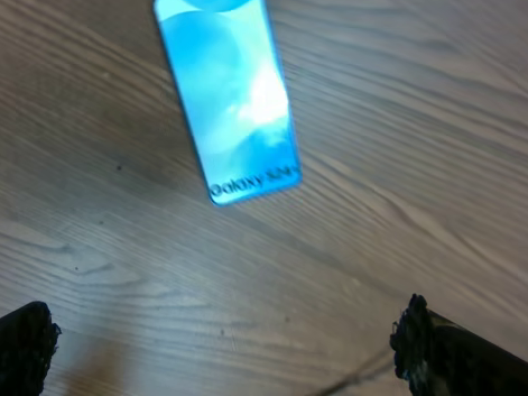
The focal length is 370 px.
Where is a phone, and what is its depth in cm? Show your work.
Position in the image: (214, 26)
Opposite edges: (181, 102), (282, 75)
Size in pixels = √((282 - 181)² + (102 - 75)²) = 105 px
Physical size ≈ 7.5 cm
Distance = focal length × physical size / size in pixels = 370 × 7.5 / 105 = 26.4 cm
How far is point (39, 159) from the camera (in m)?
0.277
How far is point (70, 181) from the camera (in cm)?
28.4
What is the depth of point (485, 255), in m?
0.335
